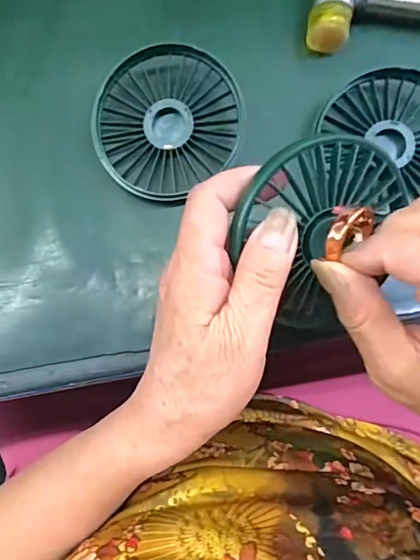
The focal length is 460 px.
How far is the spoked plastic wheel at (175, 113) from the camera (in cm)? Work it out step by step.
Endpoints: (167, 43), (167, 203)
Physical span ≈ 9.7 cm
Span in pixels = 203 − 43 = 160 px
Depth = focal length × physical span ÷ span in pixels = 460 × 9.7 ÷ 160 = 27.9 cm
